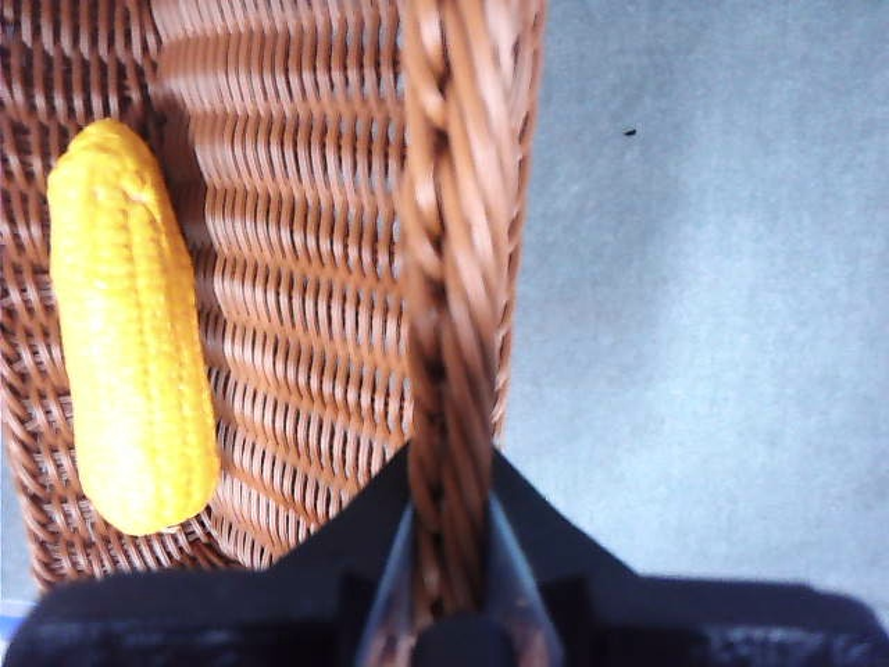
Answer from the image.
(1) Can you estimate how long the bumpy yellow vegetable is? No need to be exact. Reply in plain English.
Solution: Around 138 mm, longest side.
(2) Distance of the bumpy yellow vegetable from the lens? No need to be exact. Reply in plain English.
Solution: It's about 203 mm away.
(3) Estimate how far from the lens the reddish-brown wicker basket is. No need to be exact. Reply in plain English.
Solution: Its depth is about 189 mm.
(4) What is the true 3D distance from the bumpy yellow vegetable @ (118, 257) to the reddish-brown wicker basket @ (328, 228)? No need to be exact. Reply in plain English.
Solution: It comes to 72 mm.
